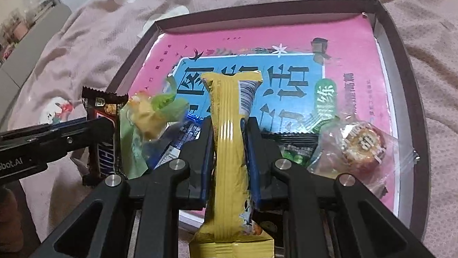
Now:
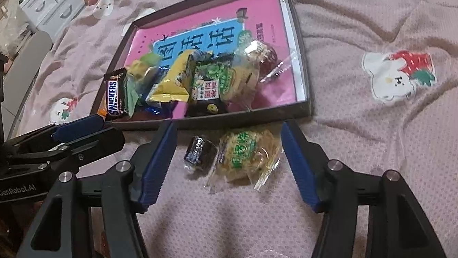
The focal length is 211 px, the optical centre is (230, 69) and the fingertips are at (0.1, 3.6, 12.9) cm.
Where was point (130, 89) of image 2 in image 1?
[134, 148]
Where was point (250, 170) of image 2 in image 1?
out of view
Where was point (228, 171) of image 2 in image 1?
out of view
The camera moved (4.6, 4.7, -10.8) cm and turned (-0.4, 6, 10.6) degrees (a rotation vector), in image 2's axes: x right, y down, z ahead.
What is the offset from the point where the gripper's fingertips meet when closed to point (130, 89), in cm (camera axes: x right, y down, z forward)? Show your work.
In image 1: (134, 148)
Lens distortion: noticeable, but triangulation still works here
Corrected for the turn = (134, 148) rotated by (0.4, -6, -10.6) degrees = (124, 170)
Disparity in y = 170 − 89 = 81 px
Pixels from centre = 170 − 69 = 101 px
Depth = (focal length × move down − pixels from centre × move ahead) ÷ disparity = (211 × 4.7 − 101 × (-10.8)) ÷ 81 = (991.7 − (-1090.8)) ÷ 81 = 2082.5 ÷ 81 = 25.7 cm
Right of the camera ≈ -13.3 cm
Down from the camera ≈ 2.7 cm
Offset = (right, down, depth) − fingertips = (-13.3, 2.7, 25.7) − (0.1, 3.6, 12.9) = (-13.4, -0.9, 12.8) cm
Would closing now pinch that exact spot? no
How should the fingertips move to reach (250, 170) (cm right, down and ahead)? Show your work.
In image 1: out of view, so can't triangulate
Estimated depth ≈ 15.6 cm
Right of the camera ≈ 1.6 cm
Down from the camera ≈ 8.2 cm
Offset = (right, down, depth) − fingertips = (1.6, 8.2, 15.6) − (0.1, 3.6, 12.9) = (1.5, 4.6, 2.7) cm
Would closing now pinch that exact spot? no
